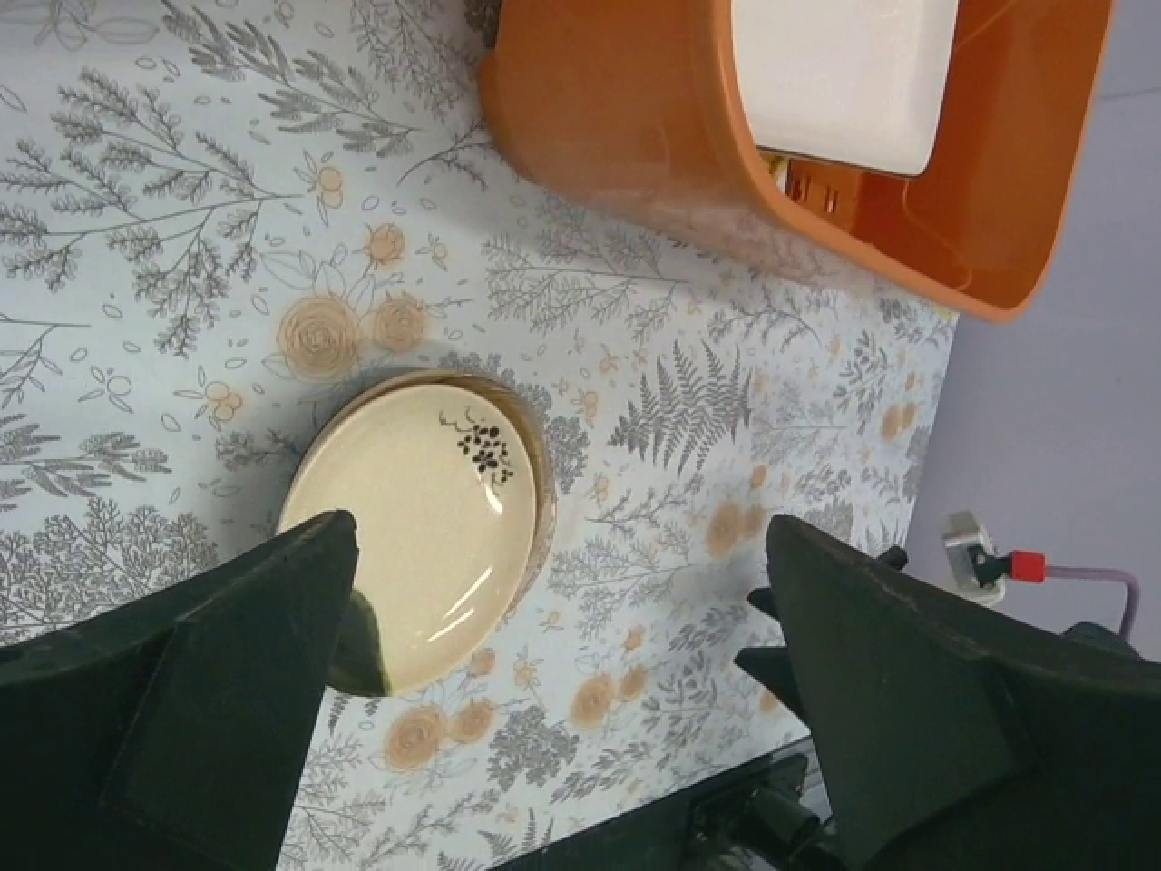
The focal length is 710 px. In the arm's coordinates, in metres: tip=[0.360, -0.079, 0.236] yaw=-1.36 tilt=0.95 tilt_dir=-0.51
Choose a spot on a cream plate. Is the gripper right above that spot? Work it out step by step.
Cream plate: at (429, 467)
Going straight down, the gripper lands at: (223, 400)
Error right in the image ~ 0.086 m
Error up in the image ~ -0.039 m
Image right, in the arm's axes = (cos(yaw), sin(yaw)) = (cos(-1.36), sin(-1.36)) = (0.209, -0.978)
Image up, in the arm's axes = (-sin(yaw), cos(yaw)) = (0.978, 0.209)
Move = error right * image right + error up * image up = 0.086 * (0.209, -0.978) + (-0.039) * (0.978, 0.209) = (-0.020, -0.092) m
Target = tip + move = (0.360, -0.079) + (-0.020, -0.092) = (0.340, -0.171) m
Distance to move = sqrt((-0.020)**2 + (-0.092)**2) = 0.094 m
Lined up (within 0.02 m)? 0.094 >= 0.02, so no
